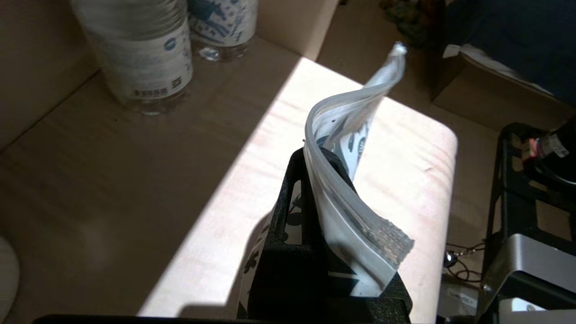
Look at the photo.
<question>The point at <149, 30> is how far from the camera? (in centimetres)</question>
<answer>I'd say 18.4 centimetres.</answer>
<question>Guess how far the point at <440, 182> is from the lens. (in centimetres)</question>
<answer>Roughly 29.4 centimetres from the viewpoint.</answer>
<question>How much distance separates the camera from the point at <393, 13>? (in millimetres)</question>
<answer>1817 millimetres.</answer>
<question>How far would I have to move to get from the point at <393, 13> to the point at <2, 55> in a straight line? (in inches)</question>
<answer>80.1 inches</answer>
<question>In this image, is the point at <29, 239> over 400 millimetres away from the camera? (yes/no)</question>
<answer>no</answer>
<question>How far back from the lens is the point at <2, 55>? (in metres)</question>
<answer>Roughly 0.180 metres.</answer>
